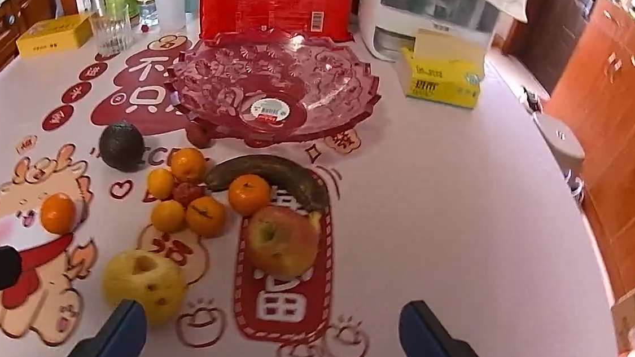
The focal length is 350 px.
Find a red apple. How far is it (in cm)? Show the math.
Location: (282, 238)
Endpoints: (246, 237), (317, 249)
Size in pixels = √((317 − 246)² + (249 − 237)²) = 72 px
Actual size ≈ 6.3 cm
Depth = focal length × actual size / size in pixels = 350 × 6.3 / 72 = 30.6 cm
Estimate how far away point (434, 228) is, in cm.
36.9
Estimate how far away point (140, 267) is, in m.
0.277
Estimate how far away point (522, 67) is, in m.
2.246
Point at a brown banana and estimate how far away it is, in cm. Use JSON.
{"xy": [276, 169], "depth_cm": 37.1}
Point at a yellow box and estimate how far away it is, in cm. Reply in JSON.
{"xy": [439, 80], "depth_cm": 48.3}
